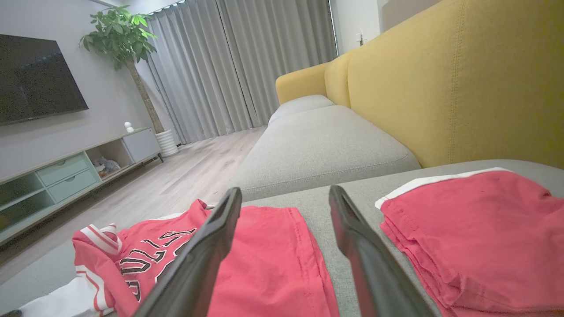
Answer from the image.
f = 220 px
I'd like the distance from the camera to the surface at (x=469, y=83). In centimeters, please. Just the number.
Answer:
42.8
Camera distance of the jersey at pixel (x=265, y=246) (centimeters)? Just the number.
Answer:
26.4
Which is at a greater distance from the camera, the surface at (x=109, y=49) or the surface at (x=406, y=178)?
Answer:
surface at (x=109, y=49)
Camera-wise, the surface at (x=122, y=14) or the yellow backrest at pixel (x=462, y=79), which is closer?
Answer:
yellow backrest at pixel (x=462, y=79)
